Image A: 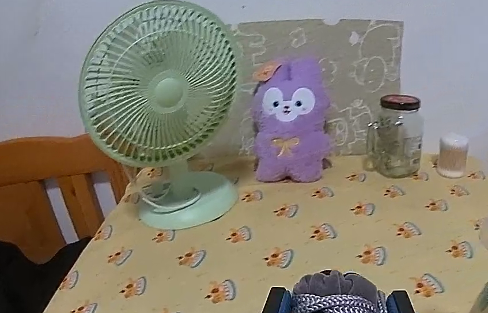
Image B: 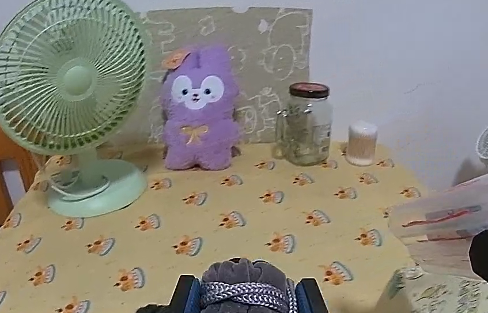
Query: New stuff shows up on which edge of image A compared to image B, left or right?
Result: left
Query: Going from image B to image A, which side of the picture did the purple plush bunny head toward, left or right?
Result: right
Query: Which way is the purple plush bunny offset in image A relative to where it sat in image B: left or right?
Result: right
